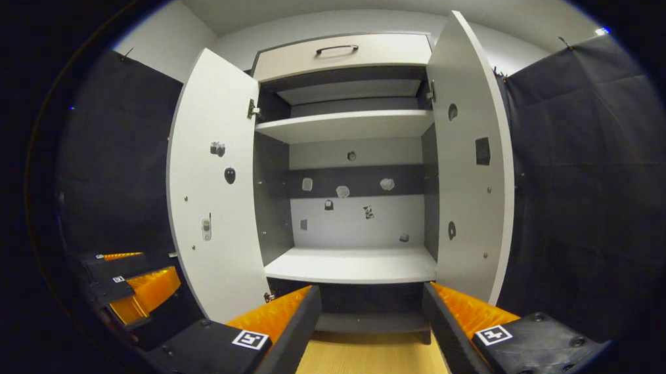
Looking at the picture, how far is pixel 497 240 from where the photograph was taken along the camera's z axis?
18.8 centimetres

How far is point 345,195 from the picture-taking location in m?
0.77

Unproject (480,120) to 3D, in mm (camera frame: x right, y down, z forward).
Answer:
(194, -106, 221)

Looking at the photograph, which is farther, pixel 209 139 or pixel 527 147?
pixel 527 147

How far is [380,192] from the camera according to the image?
0.74 m

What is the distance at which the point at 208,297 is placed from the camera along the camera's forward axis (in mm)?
307

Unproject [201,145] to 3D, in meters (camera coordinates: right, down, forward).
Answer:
(-0.257, -0.089, 0.344)

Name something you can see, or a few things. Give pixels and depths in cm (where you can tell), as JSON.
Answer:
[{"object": "shoe cabinet", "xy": [347, 148], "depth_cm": 77.3}, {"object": "wooden floor", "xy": [373, 359]}]

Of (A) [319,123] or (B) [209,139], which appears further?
(A) [319,123]

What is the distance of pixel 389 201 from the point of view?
0.73 meters

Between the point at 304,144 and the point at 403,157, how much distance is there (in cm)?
38.2

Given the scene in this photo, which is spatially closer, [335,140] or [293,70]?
[293,70]

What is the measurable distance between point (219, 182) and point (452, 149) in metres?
0.47

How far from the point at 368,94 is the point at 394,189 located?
401 mm

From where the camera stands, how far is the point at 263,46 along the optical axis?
1087 millimetres

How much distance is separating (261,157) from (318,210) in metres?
0.32

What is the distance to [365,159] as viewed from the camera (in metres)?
0.76

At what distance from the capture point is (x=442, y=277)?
382 mm
